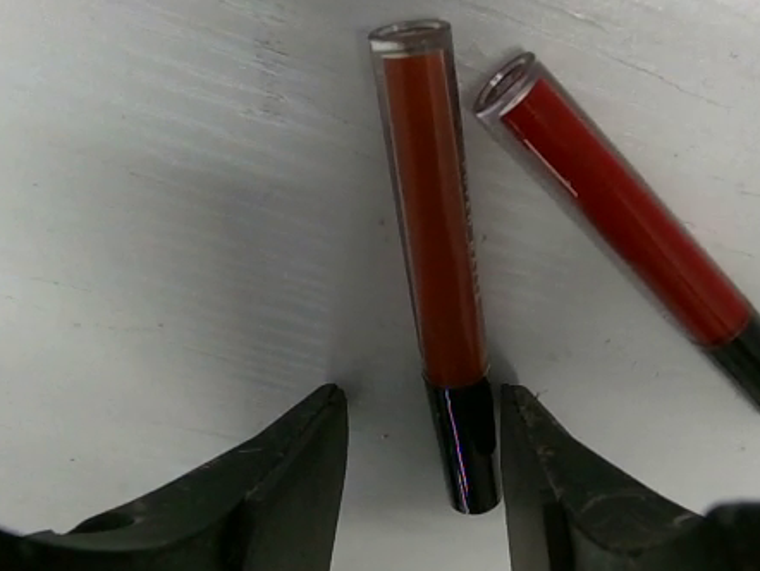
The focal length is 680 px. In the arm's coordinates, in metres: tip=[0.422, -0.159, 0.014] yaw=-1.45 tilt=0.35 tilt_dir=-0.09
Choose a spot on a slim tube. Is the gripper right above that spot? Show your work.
Slim tube: at (525, 109)
Spot straight below the gripper: (422, 398)
Offset right in the picture ≈ 0.018 m
Offset up in the picture ≈ 0.065 m
Picture right, in the arm's axes = (cos(yaw), sin(yaw)) = (cos(-1.45), sin(-1.45)) = (0.121, -0.993)
Picture up, in the arm's axes = (-sin(yaw), cos(yaw)) = (0.993, 0.121)
Move = offset right × picture right + offset up × picture up = 0.018 × (0.121, -0.993) + 0.065 × (0.993, 0.121) = (0.067, -0.010) m
New position = tip + move = (0.422, -0.159) + (0.067, -0.010) = (0.489, -0.169) m
Distance to move = √(0.067² + (-0.010)²) = 0.068 m
Lined up (within 0.02 m)? 0.068 ≥ 0.02, so no
